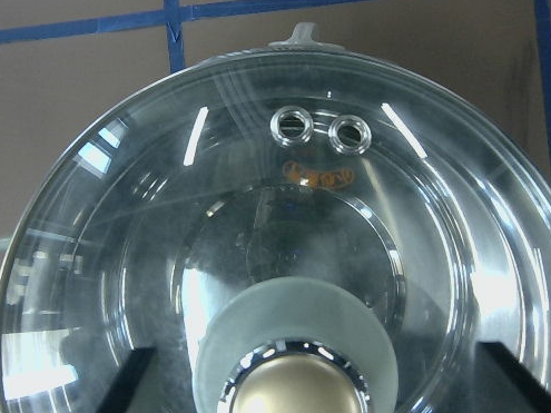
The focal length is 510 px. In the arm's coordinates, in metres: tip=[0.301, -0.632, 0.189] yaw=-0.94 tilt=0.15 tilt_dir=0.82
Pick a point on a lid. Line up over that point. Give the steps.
Lid: at (441, 247)
Spot straight below the gripper: (313, 354)
Gap right in the image ~ 0.067 m
Gap up in the image ~ 0.023 m
Image right, in the arm's axes = (cos(yaw), sin(yaw)) = (cos(-0.94), sin(-0.94)) = (0.590, -0.808)
Image up, in the arm's axes = (-sin(yaw), cos(yaw)) = (0.808, 0.590)
Move = gap right * image right + gap up * image up = 0.067 * (0.590, -0.808) + 0.023 * (0.808, 0.590) = (0.058, -0.041) m
New position = tip + move = (0.301, -0.632) + (0.058, -0.041) = (0.359, -0.673) m
Distance to move = sqrt(0.058**2 + (-0.041)**2) = 0.071 m
Lined up before moving (within 0.02 m)? 0.071 >= 0.02, so no
